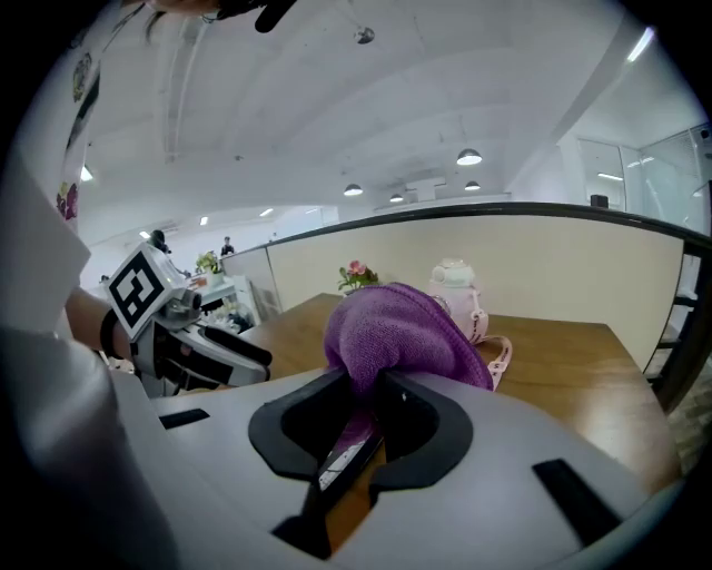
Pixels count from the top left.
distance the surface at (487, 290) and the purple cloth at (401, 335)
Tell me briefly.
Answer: 0.41 m or so.
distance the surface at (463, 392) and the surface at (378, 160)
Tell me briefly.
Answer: 5.86 m or so.
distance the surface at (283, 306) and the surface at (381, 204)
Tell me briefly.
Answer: 5.99 m or so.
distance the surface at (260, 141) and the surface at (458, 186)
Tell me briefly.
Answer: 5.34 m or so.
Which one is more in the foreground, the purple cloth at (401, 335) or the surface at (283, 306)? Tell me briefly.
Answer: The purple cloth at (401, 335).
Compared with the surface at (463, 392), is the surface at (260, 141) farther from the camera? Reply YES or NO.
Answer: YES
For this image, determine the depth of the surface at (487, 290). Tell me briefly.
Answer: It's about 0.37 m away.
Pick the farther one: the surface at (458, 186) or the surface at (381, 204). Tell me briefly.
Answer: The surface at (381, 204) is more distant.
